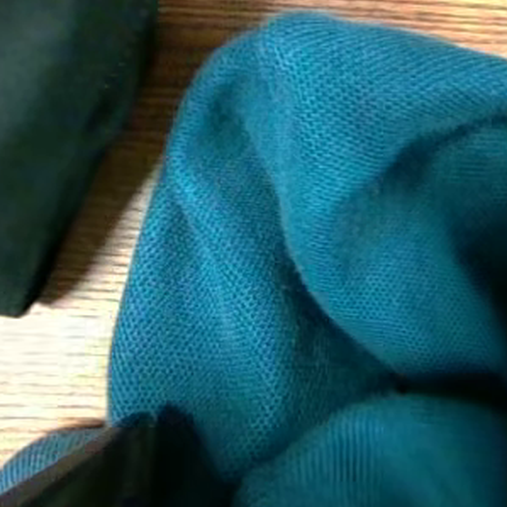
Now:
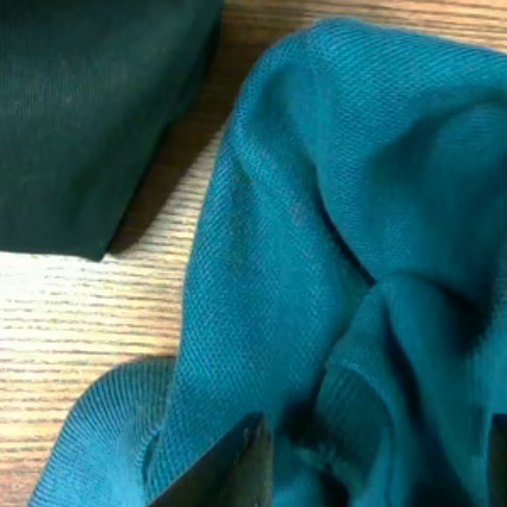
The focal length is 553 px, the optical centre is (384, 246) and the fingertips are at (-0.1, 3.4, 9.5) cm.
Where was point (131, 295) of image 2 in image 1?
[70, 351]
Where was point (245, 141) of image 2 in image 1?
[186, 172]
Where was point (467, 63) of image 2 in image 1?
[468, 74]
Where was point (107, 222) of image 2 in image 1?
[17, 280]
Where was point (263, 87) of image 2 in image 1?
[207, 102]
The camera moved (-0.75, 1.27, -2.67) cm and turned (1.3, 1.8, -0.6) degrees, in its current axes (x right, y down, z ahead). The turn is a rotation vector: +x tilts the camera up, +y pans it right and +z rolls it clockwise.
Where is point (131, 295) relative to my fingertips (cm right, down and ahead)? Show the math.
Match in image 1: (70, 351)
Lens distortion: small
Corrected for the turn = (70, 351) rotated by (-1.3, -1.8, 0.6) degrees = (44, 363)
Parallax in x = 44 - 131 = -87 px
Pixels from centre = 44 - 384 = -340 px
Depth = (focal length * move right - pixels from centre * move ahead) / parallax = (553 * (-0.75) - (-340) * (-2.67)) / (-87) = (-414.75 - 907.8) / (-87) = -1322.55 / (-87) = 15.2 cm
Right of the camera = (x - centre x) * depth / focal length = (131 - 384) * 15.2 / 553 = -7.0 cm
Down from the camera = (y - centre y) * depth / focal length = (295 - 246) * 15.2 / 553 = 1.3 cm
From the fingertips = (right, down, depth) - fingertips = (-7.0, 1.3, 15.2) - (-0.1, 3.4, 9.5) = (-6.9, -2.1, 5.7) cm
Between the fingers? no
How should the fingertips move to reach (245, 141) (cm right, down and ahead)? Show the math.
Match in image 1: (186, 172)
Lens distortion: small
Corrected for the turn = (186, 172) rotated by (-1.3, -1.8, 0.6) degrees = (167, 182)
Parallax in x = 167 - 245 = -78 px
Pixels from centre = 167 - 384 = -217 px
Depth = (focal length * move right - pixels from centre * move ahead) / parallax = (553 * (-0.75) - (-217) * (-2.67)) / (-78) = (-414.75 - 579.39) / (-78) = -994.14 / (-78) = 12.7 cm
Right of the camera = (x - centre x) * depth / focal length = (245 - 384) * 12.7 / 553 = -3.2 cm
Down from the camera = (y - centre y) * depth / focal length = (141 - 246) * 12.7 / 553 = -2.4 cm
From the fingertips = (right, down, depth) - fingertips = (-3.2, -2.4, 12.7) - (-0.1, 3.4, 9.5) = (-3.1, -5.8, 3.2) cm
Between the fingers? no
